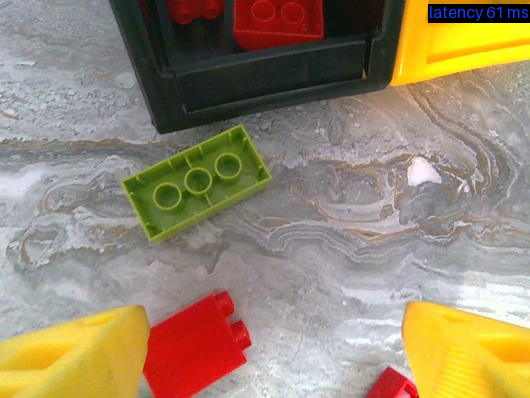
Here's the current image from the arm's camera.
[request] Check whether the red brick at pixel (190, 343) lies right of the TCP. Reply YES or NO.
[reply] NO
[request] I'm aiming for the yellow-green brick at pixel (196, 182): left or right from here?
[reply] left
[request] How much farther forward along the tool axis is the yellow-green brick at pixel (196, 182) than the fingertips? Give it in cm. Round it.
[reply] 8cm
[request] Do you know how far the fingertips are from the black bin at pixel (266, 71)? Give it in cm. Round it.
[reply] 11cm
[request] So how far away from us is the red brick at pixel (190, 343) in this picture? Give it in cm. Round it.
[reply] 13cm
